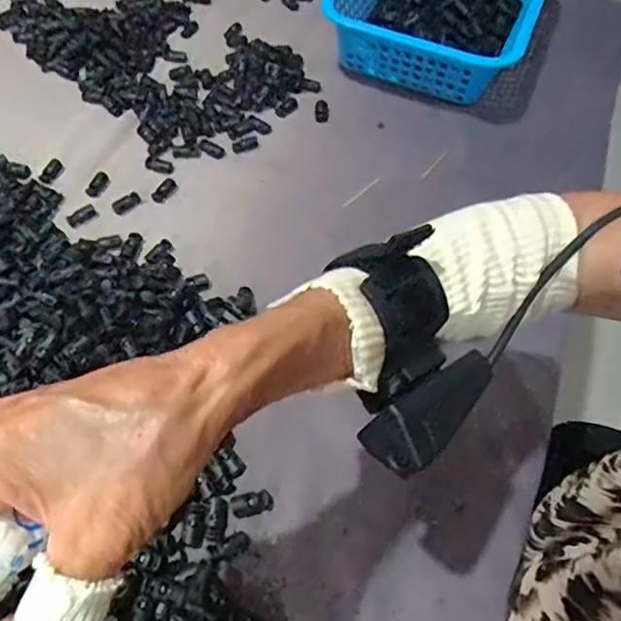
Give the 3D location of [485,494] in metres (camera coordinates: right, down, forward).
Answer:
(0.128, 0.135, 0.439)

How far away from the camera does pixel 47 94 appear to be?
2.094 ft

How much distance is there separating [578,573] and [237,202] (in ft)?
1.338

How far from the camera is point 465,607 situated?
396 millimetres

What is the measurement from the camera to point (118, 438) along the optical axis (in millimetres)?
182

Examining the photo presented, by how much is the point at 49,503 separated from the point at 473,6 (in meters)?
0.716

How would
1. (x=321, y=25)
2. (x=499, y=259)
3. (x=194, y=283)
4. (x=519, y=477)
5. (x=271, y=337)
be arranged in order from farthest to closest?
(x=321, y=25) → (x=194, y=283) → (x=519, y=477) → (x=499, y=259) → (x=271, y=337)

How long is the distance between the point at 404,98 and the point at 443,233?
17.59 inches

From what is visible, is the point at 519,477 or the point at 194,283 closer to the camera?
the point at 519,477

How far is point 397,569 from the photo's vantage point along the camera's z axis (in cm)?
40.4

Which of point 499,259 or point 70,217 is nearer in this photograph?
point 499,259

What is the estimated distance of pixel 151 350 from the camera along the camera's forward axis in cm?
44.6

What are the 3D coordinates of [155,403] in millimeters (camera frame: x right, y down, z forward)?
(-50, 30, 189)

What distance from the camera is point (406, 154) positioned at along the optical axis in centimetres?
64.6

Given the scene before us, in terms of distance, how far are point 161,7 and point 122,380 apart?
2.225 ft

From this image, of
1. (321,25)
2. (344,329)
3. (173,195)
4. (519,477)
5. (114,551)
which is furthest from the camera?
(321,25)

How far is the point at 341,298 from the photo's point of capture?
0.786 ft

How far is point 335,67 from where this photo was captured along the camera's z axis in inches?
27.01

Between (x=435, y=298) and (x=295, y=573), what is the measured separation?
23.5 centimetres

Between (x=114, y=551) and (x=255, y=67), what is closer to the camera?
(x=114, y=551)

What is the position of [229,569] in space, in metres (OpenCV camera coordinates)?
(-0.053, 0.170, 0.387)

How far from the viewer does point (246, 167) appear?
0.594m

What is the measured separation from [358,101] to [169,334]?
37.2cm
